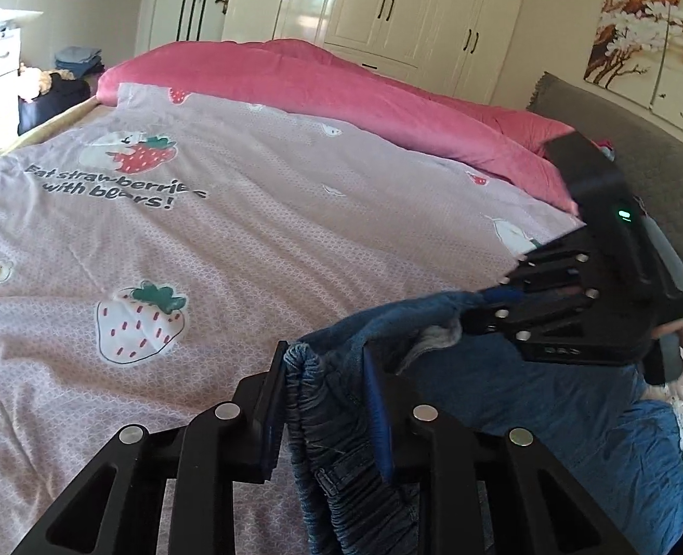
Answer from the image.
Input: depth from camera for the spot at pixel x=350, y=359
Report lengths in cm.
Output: 12.8
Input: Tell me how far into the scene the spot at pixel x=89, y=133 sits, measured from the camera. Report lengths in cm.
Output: 35.4
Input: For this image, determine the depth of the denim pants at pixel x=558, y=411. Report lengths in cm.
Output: 17.6
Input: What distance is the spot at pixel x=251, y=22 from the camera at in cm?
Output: 179.3
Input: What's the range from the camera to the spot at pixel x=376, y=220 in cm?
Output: 34.4
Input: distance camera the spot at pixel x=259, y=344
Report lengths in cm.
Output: 19.1
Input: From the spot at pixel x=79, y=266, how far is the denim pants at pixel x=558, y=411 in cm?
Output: 36.6
